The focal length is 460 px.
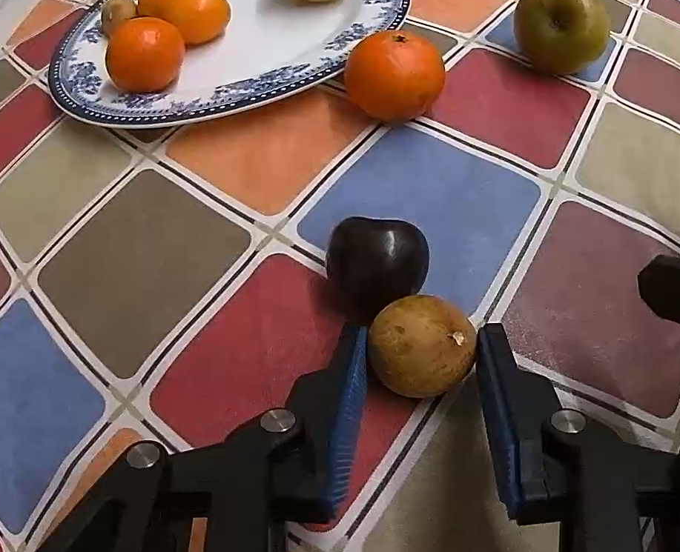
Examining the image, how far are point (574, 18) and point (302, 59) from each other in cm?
12.8

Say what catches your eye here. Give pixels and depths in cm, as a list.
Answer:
- green pear [561,26]: 16.6 cm
- dark plum [377,261]: 12.2 cm
- blue-rimmed plate [309,67]: 18.4 cm
- small brown fruit [422,344]: 10.8 cm

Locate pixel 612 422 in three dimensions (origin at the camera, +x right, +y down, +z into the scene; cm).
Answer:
(7.8, 4.6, 11.3)

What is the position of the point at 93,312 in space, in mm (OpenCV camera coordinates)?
(-88, 15, 144)

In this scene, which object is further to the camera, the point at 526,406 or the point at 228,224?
the point at 228,224

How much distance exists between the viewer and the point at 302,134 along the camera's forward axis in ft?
0.587

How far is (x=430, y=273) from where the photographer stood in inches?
5.66

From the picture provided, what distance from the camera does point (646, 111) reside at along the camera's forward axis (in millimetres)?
179

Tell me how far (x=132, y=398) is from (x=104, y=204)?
8.2 cm

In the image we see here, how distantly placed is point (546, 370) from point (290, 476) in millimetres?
85

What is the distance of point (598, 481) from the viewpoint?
0.060 m

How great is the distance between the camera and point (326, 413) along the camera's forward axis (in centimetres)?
9.0

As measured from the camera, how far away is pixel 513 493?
2.71 inches

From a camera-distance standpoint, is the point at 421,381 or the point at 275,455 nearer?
the point at 275,455

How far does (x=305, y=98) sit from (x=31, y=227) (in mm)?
137

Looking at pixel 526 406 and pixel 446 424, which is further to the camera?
pixel 446 424

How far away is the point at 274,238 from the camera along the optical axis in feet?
0.508

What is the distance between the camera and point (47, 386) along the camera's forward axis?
13.1 centimetres
